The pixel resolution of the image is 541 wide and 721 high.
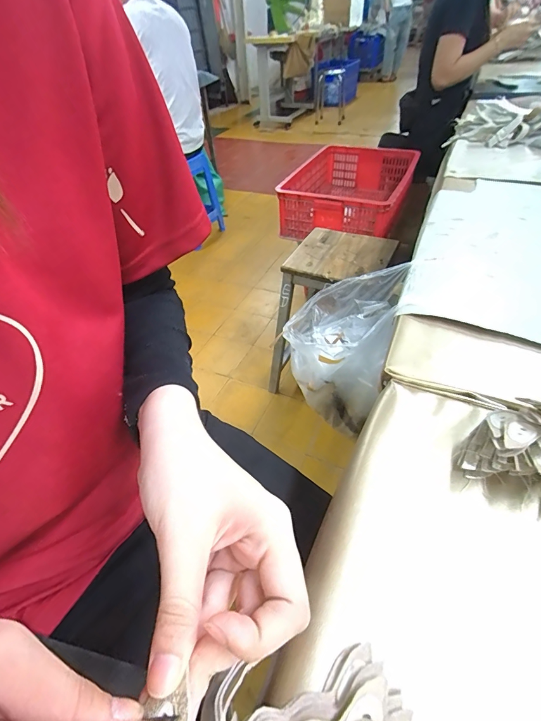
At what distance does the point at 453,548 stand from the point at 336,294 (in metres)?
0.382

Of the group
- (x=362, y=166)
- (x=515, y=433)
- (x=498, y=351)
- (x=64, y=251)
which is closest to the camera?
(x=64, y=251)

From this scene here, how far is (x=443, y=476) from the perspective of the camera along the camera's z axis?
330mm

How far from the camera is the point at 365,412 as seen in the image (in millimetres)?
605

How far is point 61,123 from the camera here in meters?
0.183

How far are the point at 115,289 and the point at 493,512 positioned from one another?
1.215 feet

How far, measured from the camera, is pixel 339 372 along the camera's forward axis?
61.0 cm

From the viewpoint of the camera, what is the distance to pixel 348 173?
1.515 metres

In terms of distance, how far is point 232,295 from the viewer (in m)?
1.782

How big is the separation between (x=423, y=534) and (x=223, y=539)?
251 millimetres

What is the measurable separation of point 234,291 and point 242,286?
0.172 feet

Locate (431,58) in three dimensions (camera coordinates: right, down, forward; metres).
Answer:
(0.544, -1.019, 1.204)

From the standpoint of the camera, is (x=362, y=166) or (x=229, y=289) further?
(x=229, y=289)

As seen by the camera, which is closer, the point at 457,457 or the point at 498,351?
the point at 457,457

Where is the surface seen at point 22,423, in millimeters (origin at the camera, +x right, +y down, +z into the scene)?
(-149, 38, 214)

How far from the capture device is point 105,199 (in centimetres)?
22.2

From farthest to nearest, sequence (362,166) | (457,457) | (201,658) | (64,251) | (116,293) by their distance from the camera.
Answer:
(362,166), (457,457), (116,293), (64,251), (201,658)

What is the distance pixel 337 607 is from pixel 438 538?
0.117 metres

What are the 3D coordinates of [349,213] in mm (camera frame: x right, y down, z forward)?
(257, -480, 1163)

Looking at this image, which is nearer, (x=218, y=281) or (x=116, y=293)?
(x=116, y=293)

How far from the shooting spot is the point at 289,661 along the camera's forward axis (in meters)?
0.236

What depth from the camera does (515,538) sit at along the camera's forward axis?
1.054 feet
